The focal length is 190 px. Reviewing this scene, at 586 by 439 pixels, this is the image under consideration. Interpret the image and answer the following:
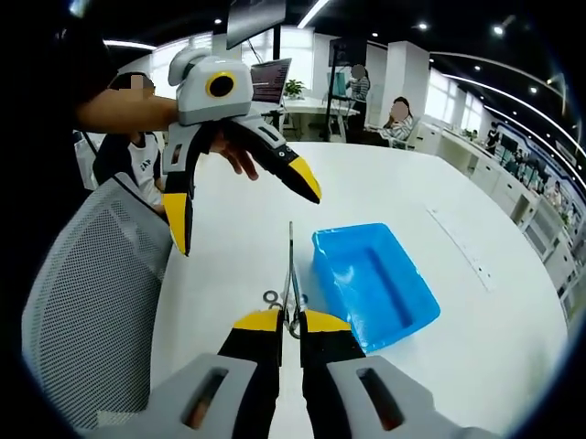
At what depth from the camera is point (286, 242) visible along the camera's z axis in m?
0.32

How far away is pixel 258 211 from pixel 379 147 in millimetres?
694

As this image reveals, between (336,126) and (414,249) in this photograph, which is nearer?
(414,249)

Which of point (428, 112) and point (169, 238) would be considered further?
point (428, 112)

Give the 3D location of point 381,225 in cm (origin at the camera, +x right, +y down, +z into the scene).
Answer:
(13.4, 0.3, 27.7)

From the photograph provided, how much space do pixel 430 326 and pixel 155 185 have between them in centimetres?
106.3

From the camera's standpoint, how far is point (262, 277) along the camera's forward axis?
261mm

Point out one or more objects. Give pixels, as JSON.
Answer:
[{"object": "tweezers", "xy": [291, 261]}]

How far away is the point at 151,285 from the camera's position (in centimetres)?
23.4

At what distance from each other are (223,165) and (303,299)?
47.1 centimetres

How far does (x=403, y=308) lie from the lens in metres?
0.22

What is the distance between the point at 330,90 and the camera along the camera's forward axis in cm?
150.1

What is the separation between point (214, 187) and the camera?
43.7cm

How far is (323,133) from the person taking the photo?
2297 millimetres

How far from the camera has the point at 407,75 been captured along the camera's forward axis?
8.397ft

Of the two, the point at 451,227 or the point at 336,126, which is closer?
the point at 451,227

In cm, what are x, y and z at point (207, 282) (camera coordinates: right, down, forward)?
(-12.4, 8.3, 24.7)

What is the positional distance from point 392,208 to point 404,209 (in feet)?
0.11
